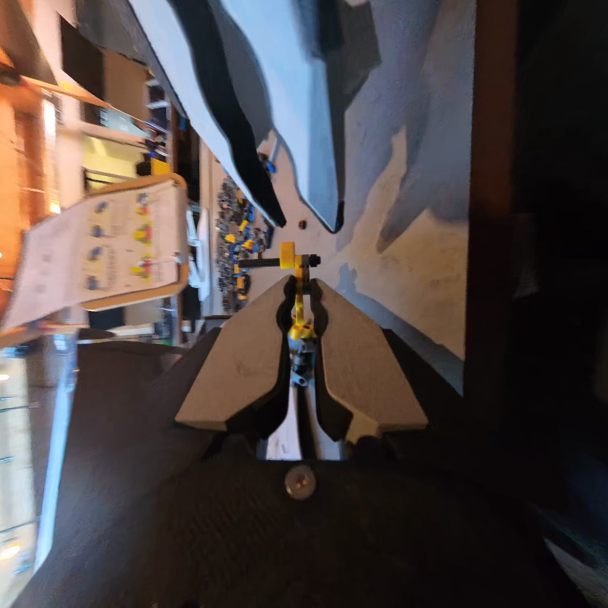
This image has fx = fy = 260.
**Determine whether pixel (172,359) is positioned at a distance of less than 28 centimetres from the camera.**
No.

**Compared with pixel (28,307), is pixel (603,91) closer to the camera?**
Yes.

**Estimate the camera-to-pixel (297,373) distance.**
From the viewpoint of this photo, pixel (297,373) is 19.9 centimetres away.

